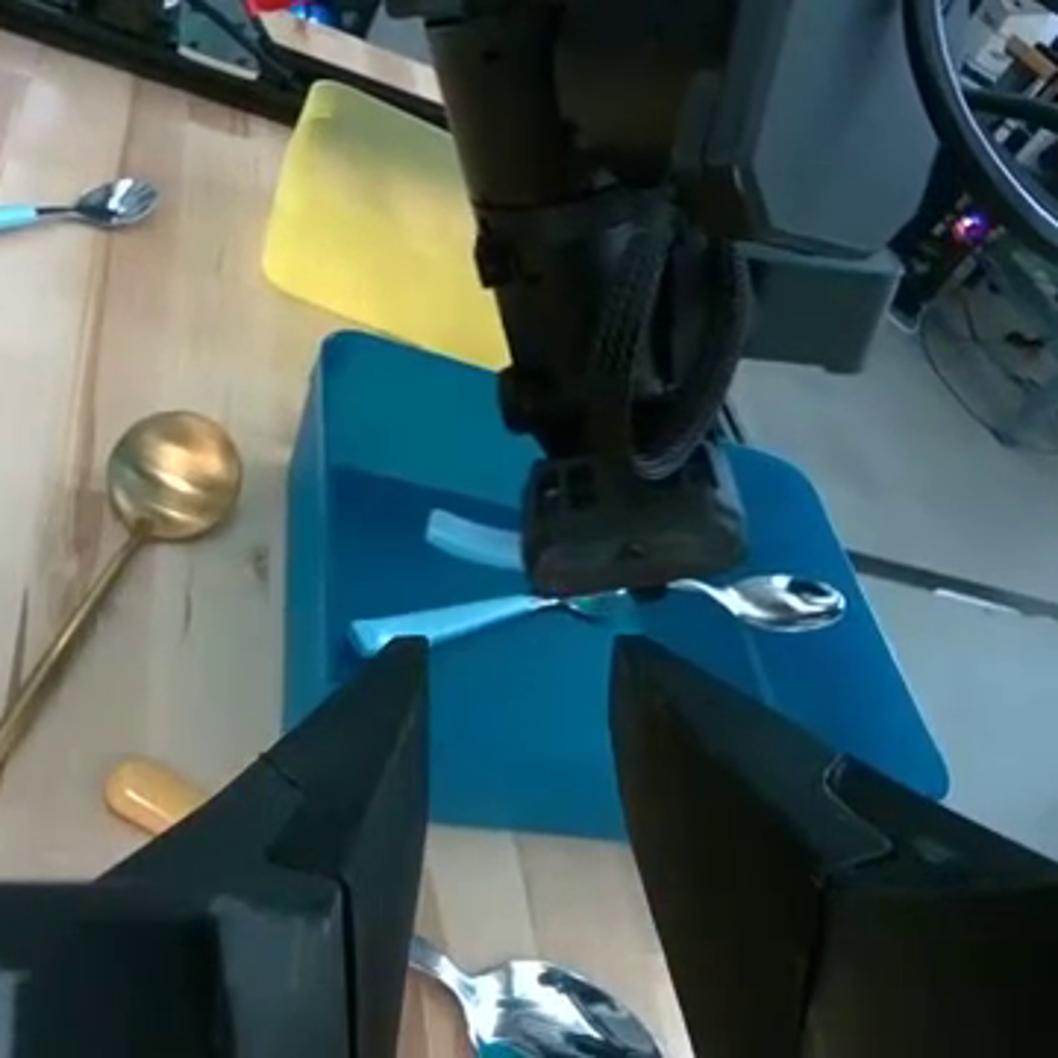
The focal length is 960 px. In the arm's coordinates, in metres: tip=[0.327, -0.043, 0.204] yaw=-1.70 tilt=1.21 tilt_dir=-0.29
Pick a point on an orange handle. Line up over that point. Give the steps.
Orange handle: pixel (151, 794)
Spot straight below the gripper: below the image
Error right in the image ≈ -0.026 m
Error up in the image ≈ 0.088 m
Image right, in the arm's axes = (cos(yaw), sin(yaw)) = (cos(-1.70), sin(-1.70)) = (-0.129, -0.992)
Image up, in the arm's axes = (-sin(yaw), cos(yaw)) = (0.992, -0.129)
Move = error right × image right + error up × image up = -0.026 × (-0.129, -0.992) + 0.088 × (0.992, -0.129) = (0.091, 0.014) m
New position = tip + move = (0.327, -0.043) + (0.091, 0.014) = (0.418, -0.029) m
Length of the move = √(0.091² + 0.014²) = 0.092 m
Lined up before moving (within 0.02 m)? 0.092 ≥ 0.02, so no
